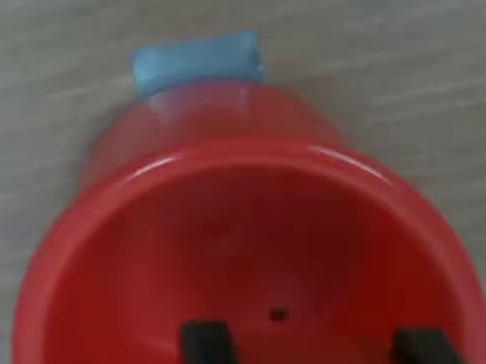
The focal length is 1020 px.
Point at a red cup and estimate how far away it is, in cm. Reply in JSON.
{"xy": [251, 273], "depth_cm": 27.1}
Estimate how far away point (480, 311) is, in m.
0.204
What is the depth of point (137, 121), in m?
0.249
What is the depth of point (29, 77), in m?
0.270
